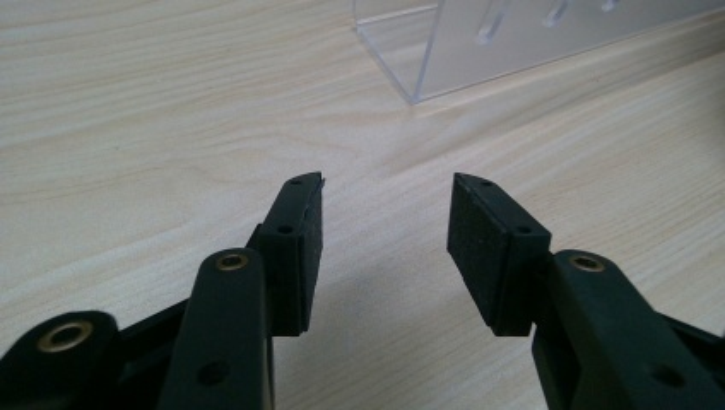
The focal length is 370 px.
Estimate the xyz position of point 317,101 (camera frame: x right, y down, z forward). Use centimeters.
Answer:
(-2.1, -4.8, 17.1)

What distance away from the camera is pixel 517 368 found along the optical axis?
120 millimetres

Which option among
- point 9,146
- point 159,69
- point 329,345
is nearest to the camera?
point 329,345

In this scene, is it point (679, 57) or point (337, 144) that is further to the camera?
point (679, 57)

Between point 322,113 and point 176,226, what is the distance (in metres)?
0.08

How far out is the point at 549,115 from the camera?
182 millimetres

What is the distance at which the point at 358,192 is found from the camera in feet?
0.49

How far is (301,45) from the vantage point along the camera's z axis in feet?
0.62

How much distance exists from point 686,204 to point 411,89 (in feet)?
0.43

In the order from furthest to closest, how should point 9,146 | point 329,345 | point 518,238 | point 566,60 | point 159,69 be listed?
1. point 566,60
2. point 159,69
3. point 9,146
4. point 329,345
5. point 518,238

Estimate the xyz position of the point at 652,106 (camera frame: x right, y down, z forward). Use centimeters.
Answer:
(15.1, -5.2, 19.2)

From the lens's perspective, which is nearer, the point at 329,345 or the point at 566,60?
the point at 329,345

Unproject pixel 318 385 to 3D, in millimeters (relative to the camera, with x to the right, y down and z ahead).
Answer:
(-13, 55, 112)

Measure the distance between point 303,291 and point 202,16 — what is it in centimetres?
17.8

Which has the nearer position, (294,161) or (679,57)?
(294,161)

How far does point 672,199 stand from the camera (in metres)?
0.16

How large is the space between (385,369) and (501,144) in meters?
0.11

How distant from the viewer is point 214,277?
0.07 metres

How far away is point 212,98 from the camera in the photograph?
0.17m

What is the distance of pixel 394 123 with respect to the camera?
168mm

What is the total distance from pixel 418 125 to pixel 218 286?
127 mm

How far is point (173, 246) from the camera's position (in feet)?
0.42
